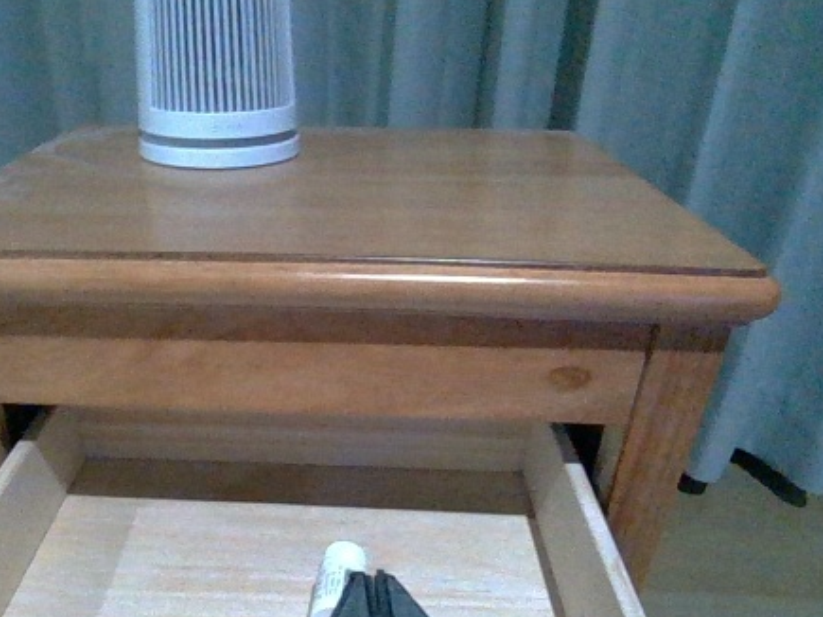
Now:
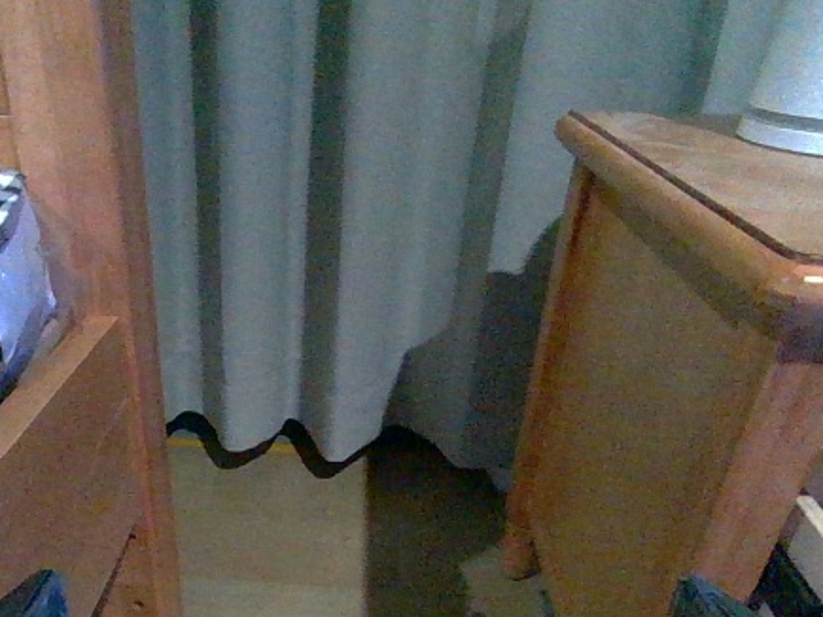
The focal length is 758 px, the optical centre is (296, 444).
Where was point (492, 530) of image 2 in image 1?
hidden
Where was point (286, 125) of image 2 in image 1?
hidden
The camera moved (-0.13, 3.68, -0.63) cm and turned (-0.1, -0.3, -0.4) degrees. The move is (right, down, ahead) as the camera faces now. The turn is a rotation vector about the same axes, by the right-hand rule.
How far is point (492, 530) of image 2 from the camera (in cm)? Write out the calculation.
Match in image 1: hidden, so can't triangulate
Estimated depth ≈ 94.5 cm
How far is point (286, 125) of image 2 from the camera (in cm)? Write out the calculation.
Match in image 1: hidden, so can't triangulate
Estimated depth ≈ 80.2 cm
